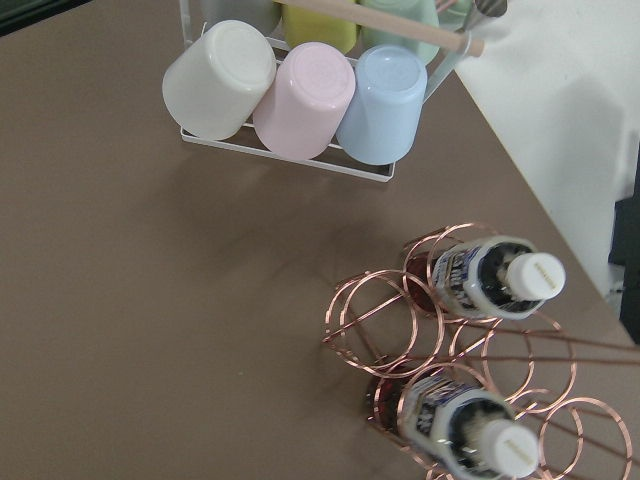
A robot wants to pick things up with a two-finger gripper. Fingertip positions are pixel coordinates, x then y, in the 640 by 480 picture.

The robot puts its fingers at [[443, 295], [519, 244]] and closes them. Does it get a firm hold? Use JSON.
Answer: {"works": false, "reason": "slips"}

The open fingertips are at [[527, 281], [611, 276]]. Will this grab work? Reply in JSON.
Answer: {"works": false, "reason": "finger_hits_object"}

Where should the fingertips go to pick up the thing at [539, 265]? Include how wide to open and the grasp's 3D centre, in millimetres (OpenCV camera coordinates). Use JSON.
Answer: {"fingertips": [[509, 220], [525, 330]], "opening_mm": 81, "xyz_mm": [144, 23, 340]}

